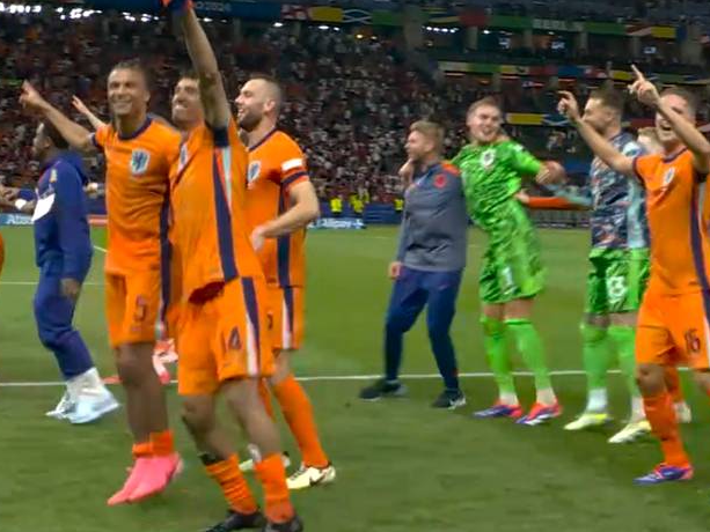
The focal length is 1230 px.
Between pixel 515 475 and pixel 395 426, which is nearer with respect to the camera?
pixel 515 475

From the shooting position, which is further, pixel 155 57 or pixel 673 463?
pixel 155 57

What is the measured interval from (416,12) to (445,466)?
4695 cm

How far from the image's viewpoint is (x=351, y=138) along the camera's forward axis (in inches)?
1907

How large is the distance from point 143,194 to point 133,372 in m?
0.94

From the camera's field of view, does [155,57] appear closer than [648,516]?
No

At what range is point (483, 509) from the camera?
620 cm

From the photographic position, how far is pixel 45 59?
46.4 meters

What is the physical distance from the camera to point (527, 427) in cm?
851

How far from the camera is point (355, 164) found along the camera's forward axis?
46992 millimetres

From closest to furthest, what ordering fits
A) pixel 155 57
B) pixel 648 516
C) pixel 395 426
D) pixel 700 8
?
1. pixel 648 516
2. pixel 395 426
3. pixel 155 57
4. pixel 700 8

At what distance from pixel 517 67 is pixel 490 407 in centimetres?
4558

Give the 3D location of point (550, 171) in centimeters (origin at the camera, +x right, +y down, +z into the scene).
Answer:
(135, -65, 837)

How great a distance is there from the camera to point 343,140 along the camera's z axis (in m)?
48.2

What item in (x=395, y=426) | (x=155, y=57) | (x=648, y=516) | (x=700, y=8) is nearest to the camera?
(x=648, y=516)

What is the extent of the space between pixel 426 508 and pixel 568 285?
1490 cm

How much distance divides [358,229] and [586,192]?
3234cm

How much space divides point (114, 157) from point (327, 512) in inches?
84.0

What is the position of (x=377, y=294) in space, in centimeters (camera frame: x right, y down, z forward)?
(34, 43, 1853)

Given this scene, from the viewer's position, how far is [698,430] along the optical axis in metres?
8.45

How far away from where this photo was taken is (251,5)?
49.0 metres

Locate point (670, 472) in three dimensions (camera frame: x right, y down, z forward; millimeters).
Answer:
(1756, 1152, 6801)

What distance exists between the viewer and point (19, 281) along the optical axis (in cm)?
2018
